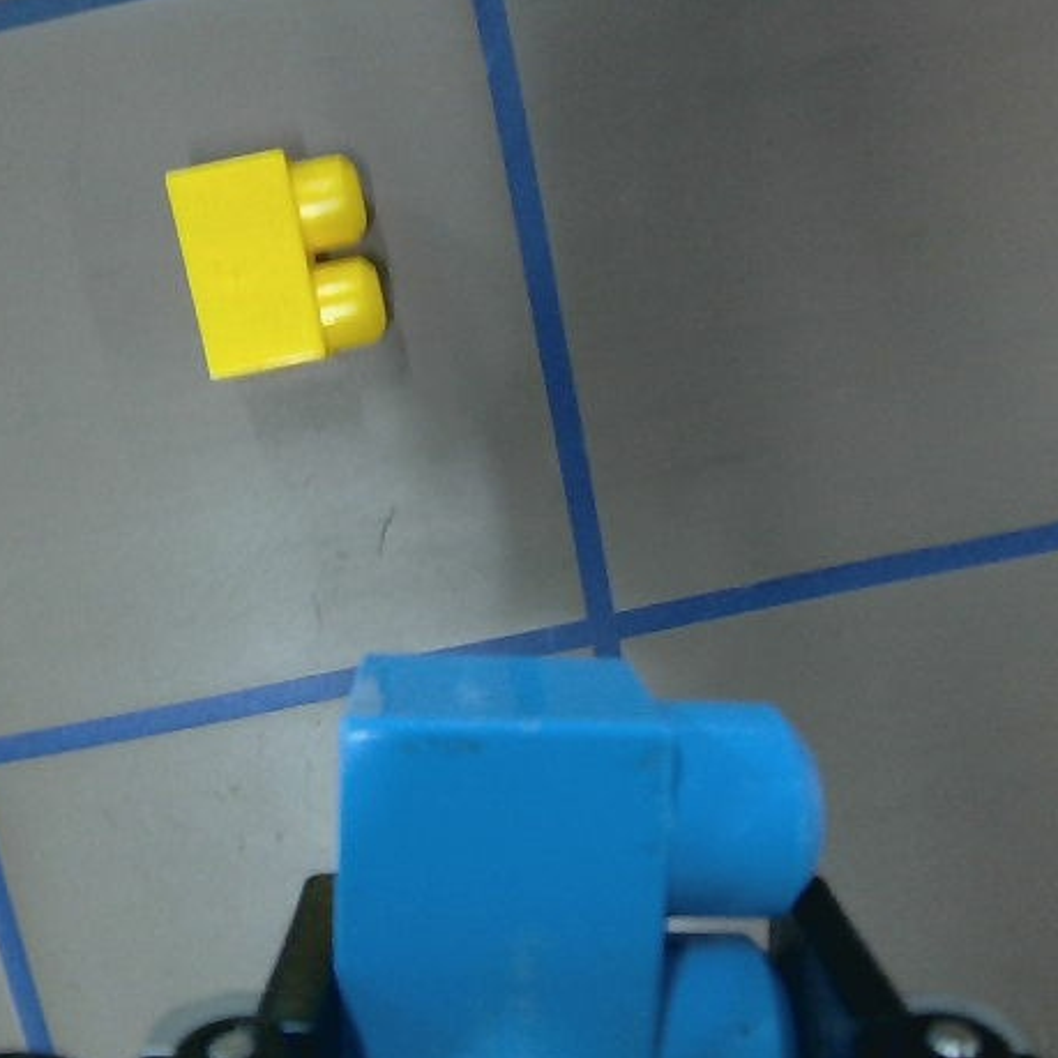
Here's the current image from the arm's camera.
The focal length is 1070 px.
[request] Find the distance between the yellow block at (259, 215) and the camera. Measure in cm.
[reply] About 33.0 centimeters.
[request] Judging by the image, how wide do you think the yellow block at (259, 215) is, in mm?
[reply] About 54 millimeters.
